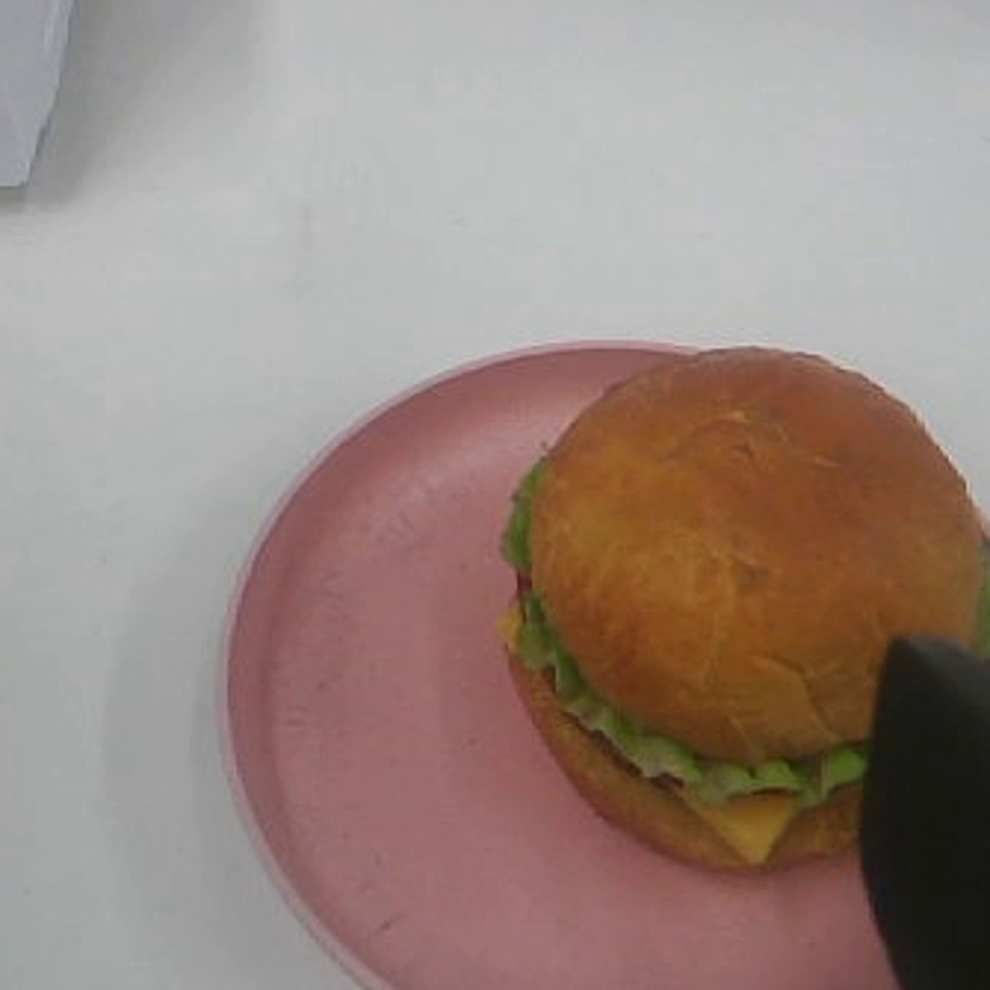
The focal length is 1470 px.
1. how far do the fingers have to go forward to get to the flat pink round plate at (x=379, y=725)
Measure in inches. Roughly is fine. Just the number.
9
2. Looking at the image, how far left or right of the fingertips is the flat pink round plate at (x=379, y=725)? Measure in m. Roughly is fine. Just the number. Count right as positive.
-0.01
